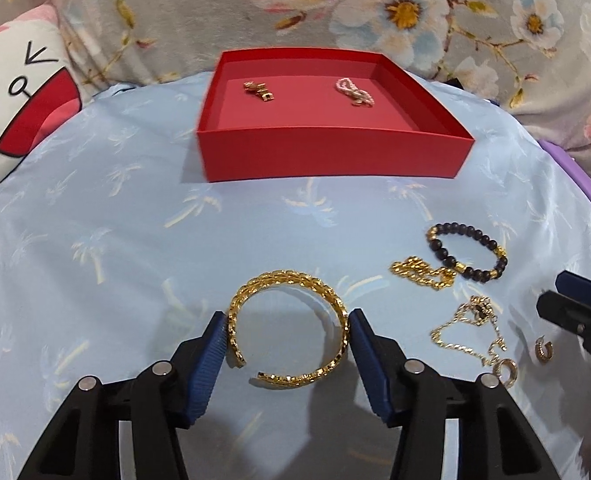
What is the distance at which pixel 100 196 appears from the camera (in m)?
0.193

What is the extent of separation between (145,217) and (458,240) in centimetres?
23.8

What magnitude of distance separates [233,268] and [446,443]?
154mm

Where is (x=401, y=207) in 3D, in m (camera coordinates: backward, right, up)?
(-0.202, 0.084, 0.026)

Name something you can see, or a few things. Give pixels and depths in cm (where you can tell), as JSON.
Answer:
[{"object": "floral blanket", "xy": [418, 8]}, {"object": "cat-face pillow", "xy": [0, 103]}, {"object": "blue cloth", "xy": [110, 245], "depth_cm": 15.8}, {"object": "red tray", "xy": [330, 157], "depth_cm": 20.5}, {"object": "gold cuff bangle", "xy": [286, 292]}]

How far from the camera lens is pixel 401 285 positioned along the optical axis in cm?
15.3

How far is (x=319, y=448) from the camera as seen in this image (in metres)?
0.091

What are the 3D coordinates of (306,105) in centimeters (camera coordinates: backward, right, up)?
(-29.8, 1.4, 16.2)

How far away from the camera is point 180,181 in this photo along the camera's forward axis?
20.8 centimetres

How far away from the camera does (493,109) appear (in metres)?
0.353

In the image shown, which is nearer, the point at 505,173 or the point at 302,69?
the point at 505,173

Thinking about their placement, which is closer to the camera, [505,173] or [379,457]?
[379,457]

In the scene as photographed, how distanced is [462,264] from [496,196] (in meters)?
0.140

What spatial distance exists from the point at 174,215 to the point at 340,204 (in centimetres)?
12.2

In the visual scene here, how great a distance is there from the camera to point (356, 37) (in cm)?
37.2

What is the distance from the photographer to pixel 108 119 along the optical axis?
11.02 inches

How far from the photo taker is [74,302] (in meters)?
0.124

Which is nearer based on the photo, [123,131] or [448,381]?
[448,381]
